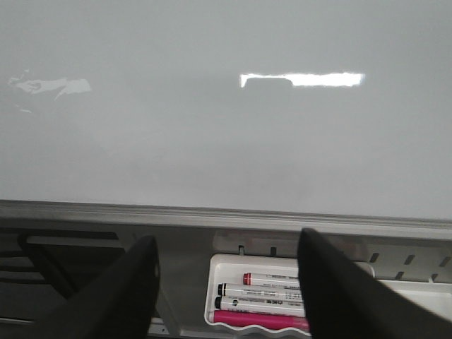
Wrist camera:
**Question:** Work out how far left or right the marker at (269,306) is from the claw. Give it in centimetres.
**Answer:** right 5.0 centimetres

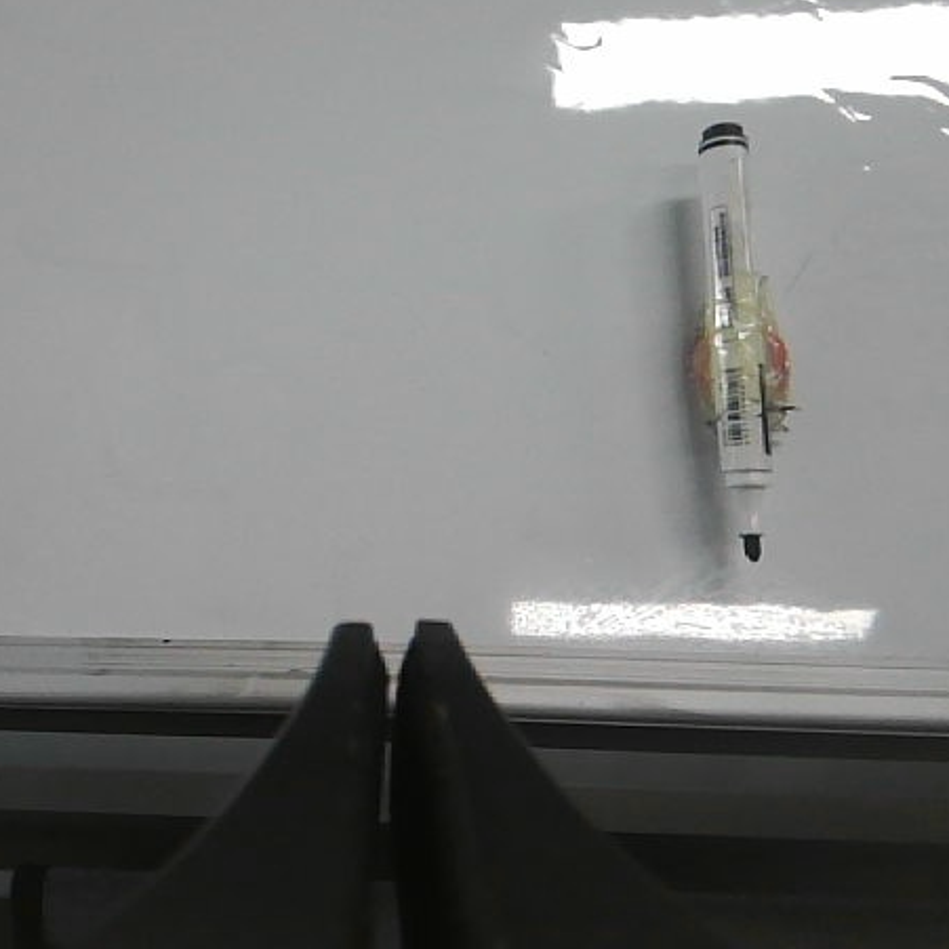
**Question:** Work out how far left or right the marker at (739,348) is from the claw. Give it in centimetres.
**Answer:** right 10.8 centimetres

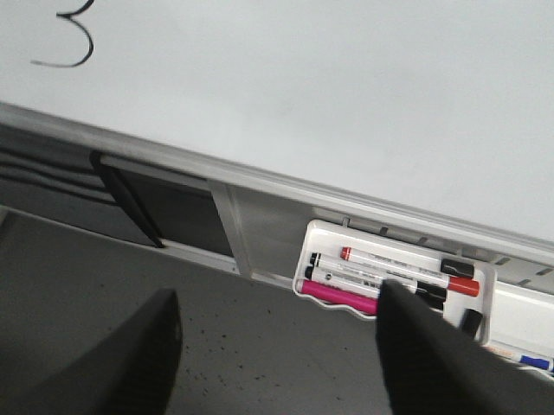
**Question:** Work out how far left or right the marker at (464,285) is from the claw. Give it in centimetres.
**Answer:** right 19.3 centimetres

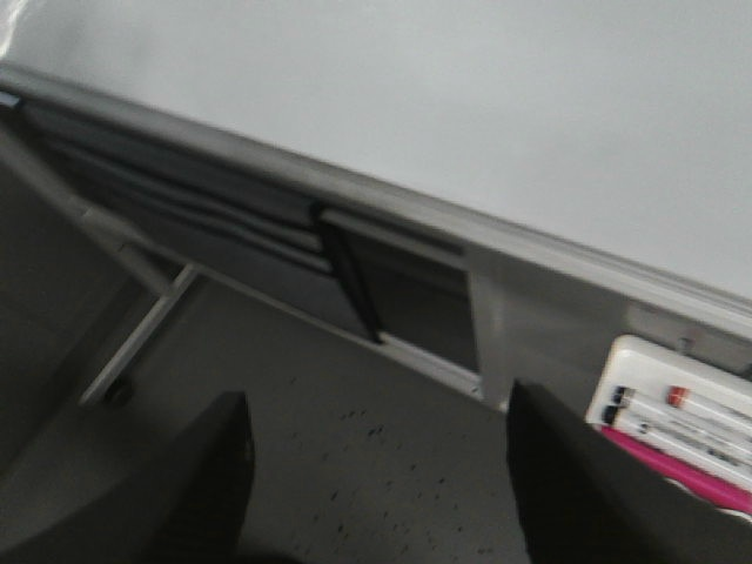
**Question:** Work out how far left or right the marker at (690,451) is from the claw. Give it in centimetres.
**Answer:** right 19.7 centimetres

